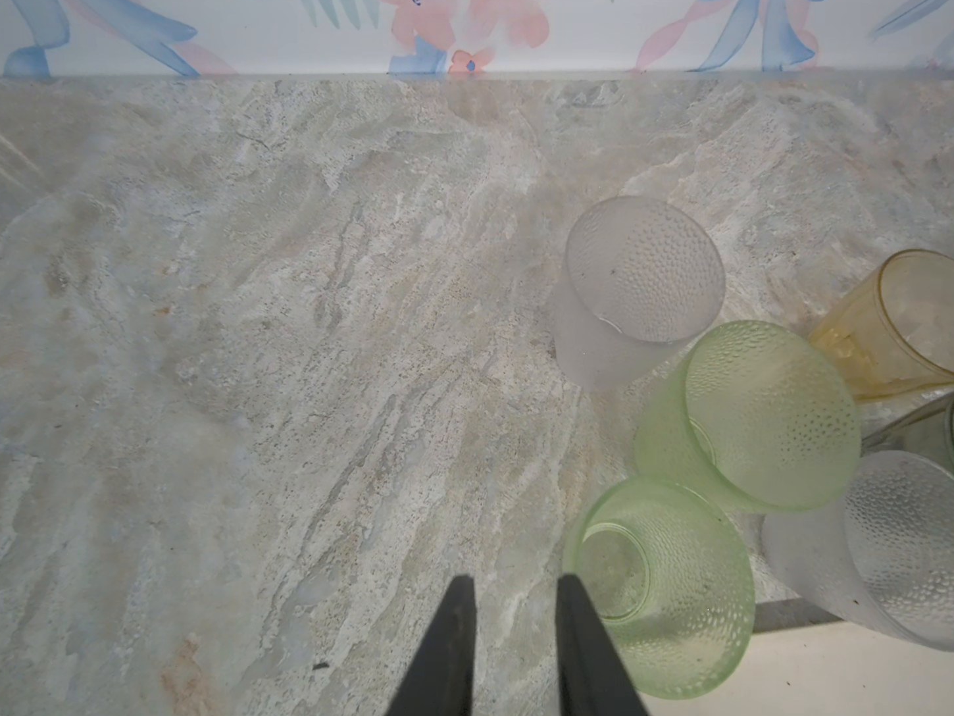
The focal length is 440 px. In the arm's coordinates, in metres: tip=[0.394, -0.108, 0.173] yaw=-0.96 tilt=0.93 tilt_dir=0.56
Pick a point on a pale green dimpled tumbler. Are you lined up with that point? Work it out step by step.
Pale green dimpled tumbler: at (655, 549)
Where the gripper would land, going straight down: (494, 587)
Gap right in the picture ~ 0.087 m
Gap up in the picture ~ 0.016 m
Picture right, in the arm's axes = (cos(yaw), sin(yaw)) = (cos(-0.96), sin(-0.96)) = (0.574, -0.819)
Picture up, in the arm's axes = (-sin(yaw), cos(yaw)) = (0.819, 0.574)
Move = gap right * picture right + gap up * picture up = 0.087 * (0.574, -0.819) + 0.016 * (0.819, 0.574) = (0.063, -0.062) m
Goal = tip + move = (0.394, -0.108) + (0.063, -0.062) = (0.457, -0.170) m
Distance to move = sqrt(0.063**2 + (-0.062)**2) = 0.088 m
Lined up (within 0.02 m)? 0.088 >= 0.02, so no
